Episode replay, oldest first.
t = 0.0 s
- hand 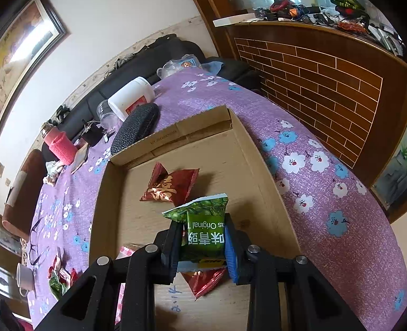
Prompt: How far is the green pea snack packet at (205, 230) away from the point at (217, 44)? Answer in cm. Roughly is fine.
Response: 156 cm

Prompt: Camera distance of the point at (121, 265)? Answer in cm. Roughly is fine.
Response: 6 cm

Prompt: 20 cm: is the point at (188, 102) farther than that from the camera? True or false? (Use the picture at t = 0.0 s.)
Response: true

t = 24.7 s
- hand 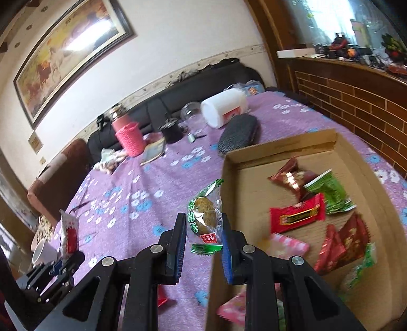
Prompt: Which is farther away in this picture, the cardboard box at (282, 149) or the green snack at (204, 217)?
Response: the cardboard box

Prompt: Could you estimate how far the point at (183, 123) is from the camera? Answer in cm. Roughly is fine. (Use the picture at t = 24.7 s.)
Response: 51 cm

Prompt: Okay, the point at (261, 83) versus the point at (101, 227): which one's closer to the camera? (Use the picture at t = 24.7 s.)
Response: the point at (101, 227)

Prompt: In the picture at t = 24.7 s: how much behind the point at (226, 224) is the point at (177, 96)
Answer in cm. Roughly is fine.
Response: 123 cm

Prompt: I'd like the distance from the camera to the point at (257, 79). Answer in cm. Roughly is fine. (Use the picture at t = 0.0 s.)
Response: 92 cm

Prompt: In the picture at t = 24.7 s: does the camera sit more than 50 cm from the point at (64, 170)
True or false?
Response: true

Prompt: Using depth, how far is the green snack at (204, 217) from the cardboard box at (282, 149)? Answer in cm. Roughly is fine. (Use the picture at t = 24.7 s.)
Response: 20 cm

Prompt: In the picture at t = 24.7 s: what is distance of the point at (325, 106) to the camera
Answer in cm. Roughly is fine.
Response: 76 cm

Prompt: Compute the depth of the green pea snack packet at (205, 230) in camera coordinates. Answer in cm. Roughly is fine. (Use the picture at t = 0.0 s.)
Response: 10 cm

